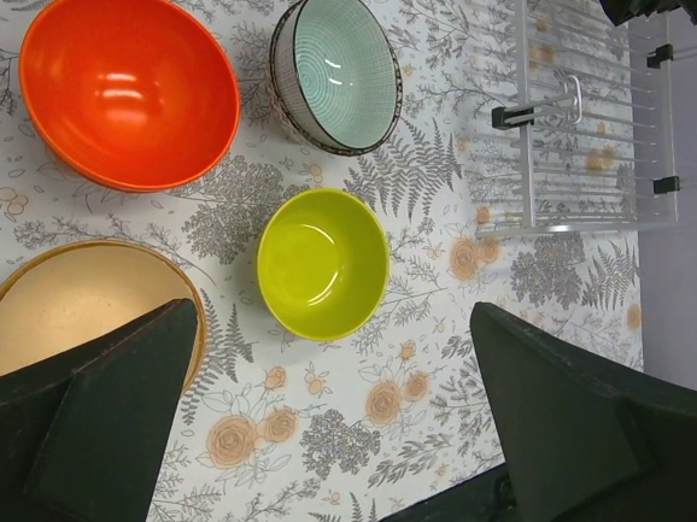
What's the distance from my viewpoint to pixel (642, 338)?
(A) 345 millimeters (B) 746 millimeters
B
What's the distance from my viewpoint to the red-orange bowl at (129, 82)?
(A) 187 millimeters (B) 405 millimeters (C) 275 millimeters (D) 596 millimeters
C
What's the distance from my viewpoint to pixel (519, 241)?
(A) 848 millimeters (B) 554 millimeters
B
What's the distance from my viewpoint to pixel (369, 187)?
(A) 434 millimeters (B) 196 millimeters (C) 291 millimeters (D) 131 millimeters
A
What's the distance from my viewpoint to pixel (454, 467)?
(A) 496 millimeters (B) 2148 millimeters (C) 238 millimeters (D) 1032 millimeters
A
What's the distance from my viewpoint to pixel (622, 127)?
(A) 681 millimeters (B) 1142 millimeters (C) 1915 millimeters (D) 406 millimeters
A
